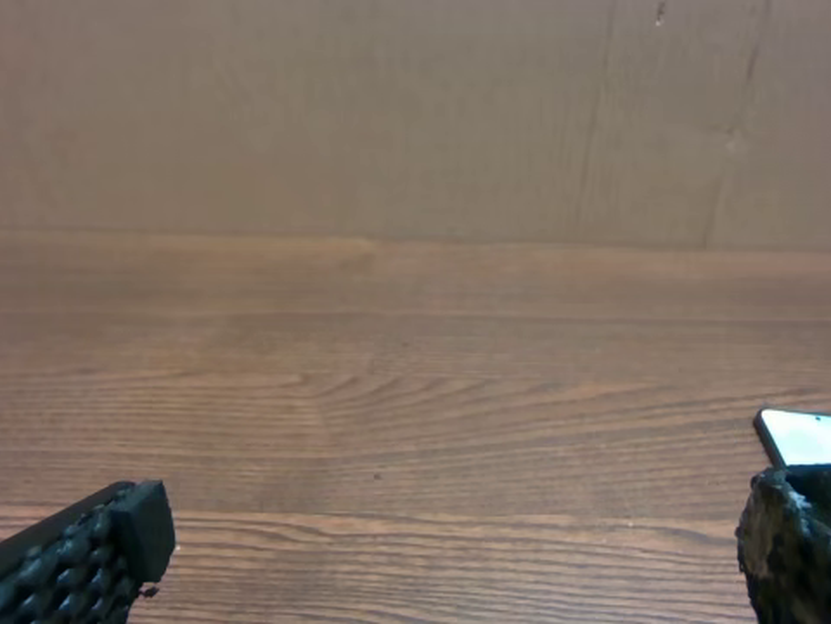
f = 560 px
The gap from the gripper tips to the phone at <807, 439> is around 34.6 centimetres.
